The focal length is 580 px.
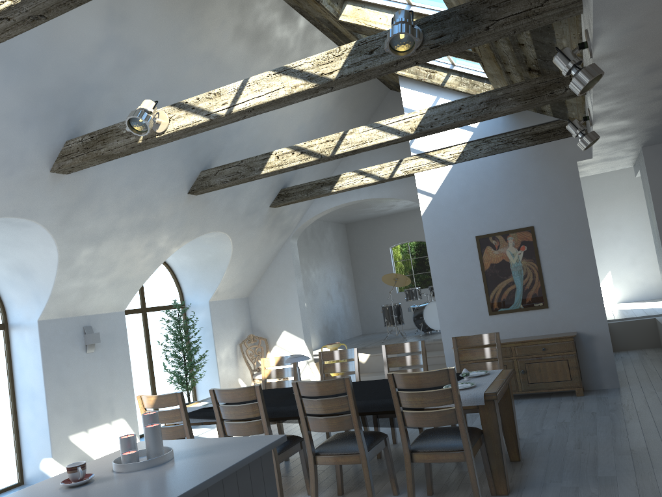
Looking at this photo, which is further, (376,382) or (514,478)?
(376,382)

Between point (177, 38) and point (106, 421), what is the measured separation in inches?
184

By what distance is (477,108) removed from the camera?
18.6 ft

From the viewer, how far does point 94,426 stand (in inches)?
275

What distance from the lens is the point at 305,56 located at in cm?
713

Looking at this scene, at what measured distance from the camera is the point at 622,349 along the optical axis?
945cm

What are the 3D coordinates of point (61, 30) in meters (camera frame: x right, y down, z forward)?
(-2.11, -1.70, 4.51)

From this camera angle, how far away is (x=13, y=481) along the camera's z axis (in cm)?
650

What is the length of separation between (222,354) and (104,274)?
3.13 m

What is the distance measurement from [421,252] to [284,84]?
35.1 feet

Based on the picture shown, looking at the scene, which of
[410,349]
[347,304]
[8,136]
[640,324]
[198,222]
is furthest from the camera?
[347,304]

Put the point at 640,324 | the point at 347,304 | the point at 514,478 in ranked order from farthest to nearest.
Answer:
the point at 347,304 > the point at 640,324 > the point at 514,478

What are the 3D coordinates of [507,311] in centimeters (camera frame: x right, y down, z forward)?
(227, 81, 740)

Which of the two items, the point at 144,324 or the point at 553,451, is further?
the point at 144,324

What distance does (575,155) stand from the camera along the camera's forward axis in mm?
7105

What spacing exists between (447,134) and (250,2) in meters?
3.21

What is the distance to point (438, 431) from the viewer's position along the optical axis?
13.5ft

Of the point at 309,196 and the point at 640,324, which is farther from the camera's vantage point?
the point at 640,324

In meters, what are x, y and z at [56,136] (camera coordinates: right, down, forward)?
(-2.43, -0.99, 5.12)

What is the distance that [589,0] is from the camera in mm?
2922

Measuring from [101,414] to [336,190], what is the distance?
4316 mm

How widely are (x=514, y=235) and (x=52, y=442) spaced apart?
600 cm

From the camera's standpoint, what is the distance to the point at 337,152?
628 centimetres
